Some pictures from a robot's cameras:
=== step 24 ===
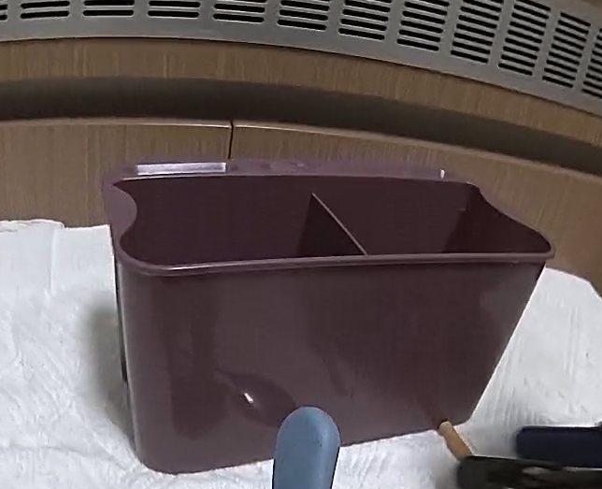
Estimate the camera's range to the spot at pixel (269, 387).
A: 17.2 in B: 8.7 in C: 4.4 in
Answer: B
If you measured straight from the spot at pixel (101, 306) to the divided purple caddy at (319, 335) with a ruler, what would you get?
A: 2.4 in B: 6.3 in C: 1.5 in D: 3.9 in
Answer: B
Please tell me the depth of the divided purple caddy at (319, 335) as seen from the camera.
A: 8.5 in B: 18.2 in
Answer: A
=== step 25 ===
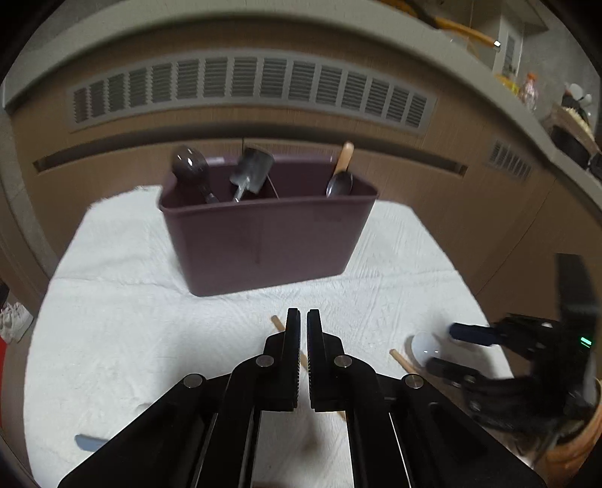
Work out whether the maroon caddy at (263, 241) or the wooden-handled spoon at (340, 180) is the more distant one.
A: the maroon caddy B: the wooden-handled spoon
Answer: B
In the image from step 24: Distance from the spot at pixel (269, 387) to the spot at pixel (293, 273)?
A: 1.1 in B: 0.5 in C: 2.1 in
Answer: C
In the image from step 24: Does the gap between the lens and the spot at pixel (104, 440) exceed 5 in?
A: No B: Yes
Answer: B
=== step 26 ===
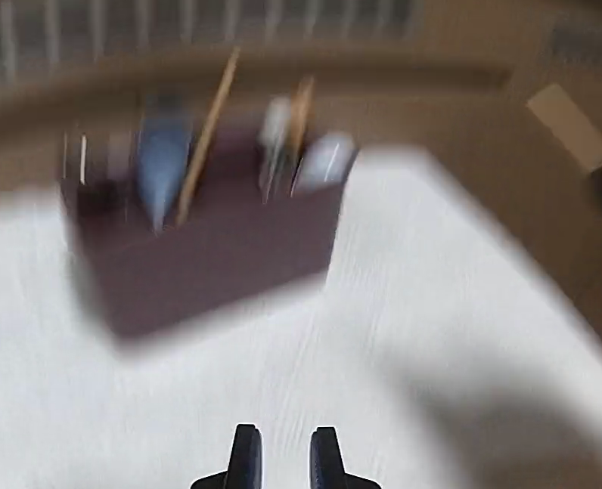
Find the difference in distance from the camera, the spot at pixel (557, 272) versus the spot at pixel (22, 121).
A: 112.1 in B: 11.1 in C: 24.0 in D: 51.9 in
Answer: C
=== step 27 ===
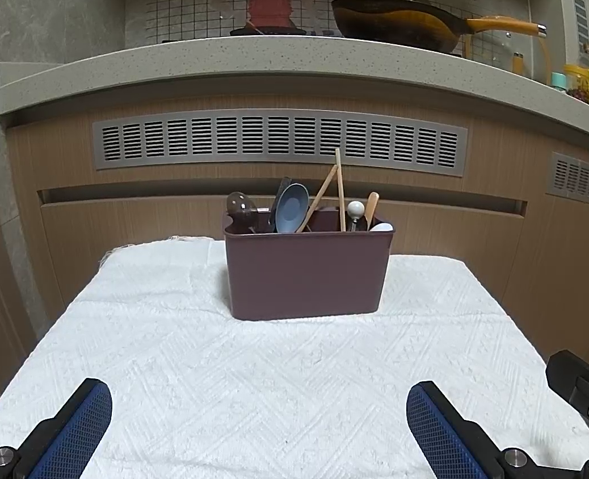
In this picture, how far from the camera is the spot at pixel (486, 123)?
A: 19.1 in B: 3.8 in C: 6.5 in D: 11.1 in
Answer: A
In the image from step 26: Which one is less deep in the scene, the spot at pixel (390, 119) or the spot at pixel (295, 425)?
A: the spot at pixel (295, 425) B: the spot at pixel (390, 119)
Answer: A
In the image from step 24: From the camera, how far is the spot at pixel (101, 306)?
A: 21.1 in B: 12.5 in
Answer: B
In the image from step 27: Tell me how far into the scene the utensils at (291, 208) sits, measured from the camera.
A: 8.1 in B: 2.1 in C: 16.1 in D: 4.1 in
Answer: C
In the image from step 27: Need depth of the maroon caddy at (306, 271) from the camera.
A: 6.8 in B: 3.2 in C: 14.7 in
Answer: C
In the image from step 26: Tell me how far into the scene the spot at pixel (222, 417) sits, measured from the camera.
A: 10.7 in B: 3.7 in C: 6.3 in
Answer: A
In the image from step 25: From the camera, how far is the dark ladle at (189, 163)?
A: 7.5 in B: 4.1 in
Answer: A
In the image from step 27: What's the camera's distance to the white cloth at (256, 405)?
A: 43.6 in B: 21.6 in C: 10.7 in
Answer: C
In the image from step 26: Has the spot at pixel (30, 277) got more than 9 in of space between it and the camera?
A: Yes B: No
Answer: A
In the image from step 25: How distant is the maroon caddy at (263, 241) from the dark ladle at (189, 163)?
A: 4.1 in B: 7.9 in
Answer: A
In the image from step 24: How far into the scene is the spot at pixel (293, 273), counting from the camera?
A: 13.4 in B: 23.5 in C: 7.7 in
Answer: C
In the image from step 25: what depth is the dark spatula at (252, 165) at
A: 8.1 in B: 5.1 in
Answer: A
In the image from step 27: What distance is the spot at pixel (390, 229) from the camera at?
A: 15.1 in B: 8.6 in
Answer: A
